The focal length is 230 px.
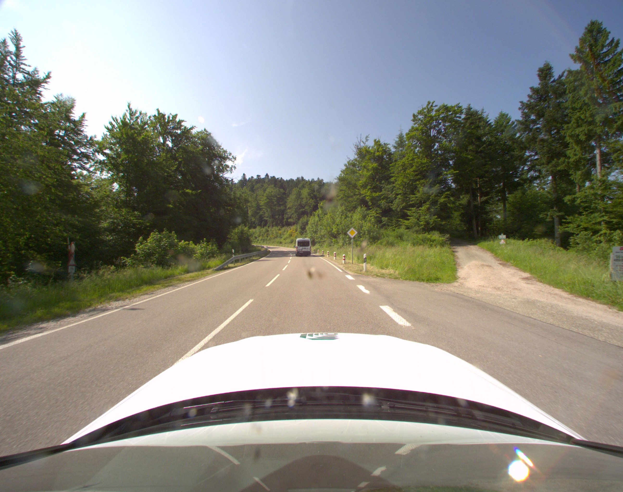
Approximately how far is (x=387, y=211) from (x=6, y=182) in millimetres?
47094

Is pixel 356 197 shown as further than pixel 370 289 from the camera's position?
Yes

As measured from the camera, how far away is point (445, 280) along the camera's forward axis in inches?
432

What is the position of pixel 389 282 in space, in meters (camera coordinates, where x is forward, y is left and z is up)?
(9.54, -3.03, -1.55)

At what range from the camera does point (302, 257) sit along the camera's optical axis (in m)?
28.6

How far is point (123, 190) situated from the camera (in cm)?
2728

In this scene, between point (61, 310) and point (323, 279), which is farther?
point (323, 279)

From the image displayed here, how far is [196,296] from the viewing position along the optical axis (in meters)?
7.70

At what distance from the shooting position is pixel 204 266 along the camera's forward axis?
17.4 meters

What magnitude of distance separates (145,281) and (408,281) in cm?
1190

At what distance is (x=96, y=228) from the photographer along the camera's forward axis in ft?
69.7

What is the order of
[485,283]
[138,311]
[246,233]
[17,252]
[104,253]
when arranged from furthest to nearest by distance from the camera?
[246,233]
[104,253]
[17,252]
[485,283]
[138,311]

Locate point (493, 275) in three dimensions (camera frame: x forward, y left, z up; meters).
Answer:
(11.94, -9.10, -1.58)

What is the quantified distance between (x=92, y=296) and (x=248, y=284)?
5308 millimetres

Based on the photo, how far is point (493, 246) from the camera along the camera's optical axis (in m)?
22.9

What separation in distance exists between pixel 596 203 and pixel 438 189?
1592cm

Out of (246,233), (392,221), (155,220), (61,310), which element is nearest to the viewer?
(61,310)

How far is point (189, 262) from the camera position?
1508 cm

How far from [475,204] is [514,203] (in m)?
18.4

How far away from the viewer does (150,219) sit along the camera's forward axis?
26.7 metres

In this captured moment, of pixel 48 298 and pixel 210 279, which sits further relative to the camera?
pixel 210 279

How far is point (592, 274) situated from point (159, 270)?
18610 mm

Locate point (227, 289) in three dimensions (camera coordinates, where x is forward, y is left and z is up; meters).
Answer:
(8.65, 3.26, -1.65)
